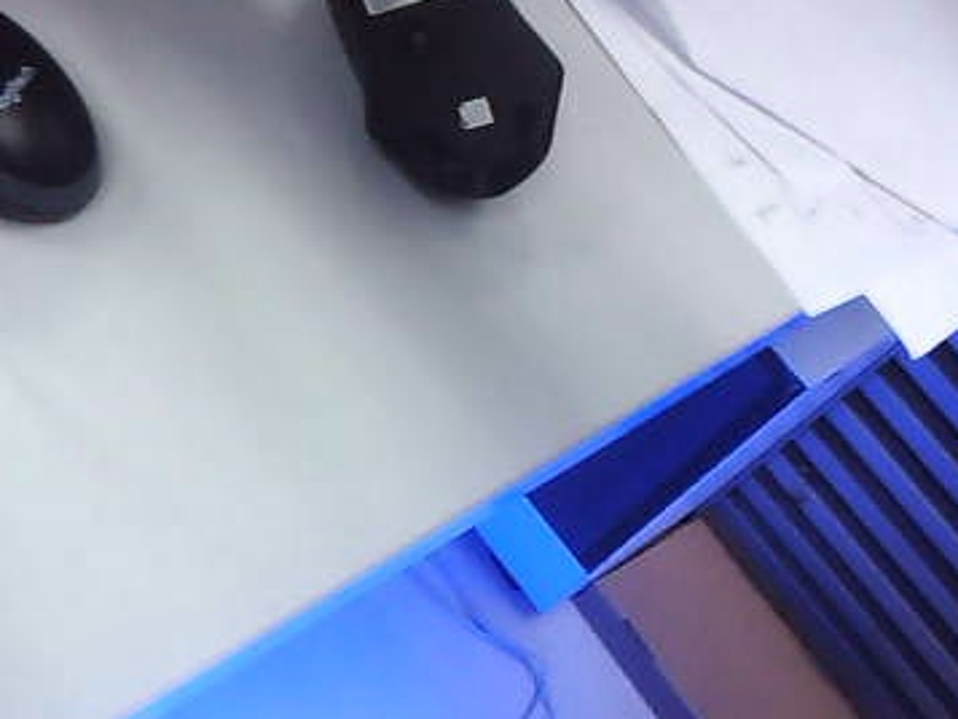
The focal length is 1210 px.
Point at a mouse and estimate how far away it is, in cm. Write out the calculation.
Location: (441, 65)
Edges: (359, 86), (511, 0)
Apparent size = √((511 - 359)² + (86 - 0)²) = 175 px
Physical size ≈ 6.2 cm
Distance from the camera = focal length × physical size / apparent size = 1210 × 6.2 / 175 = 42.9 cm
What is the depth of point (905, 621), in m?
1.26
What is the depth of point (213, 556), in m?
0.36
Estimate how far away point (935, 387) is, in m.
1.11
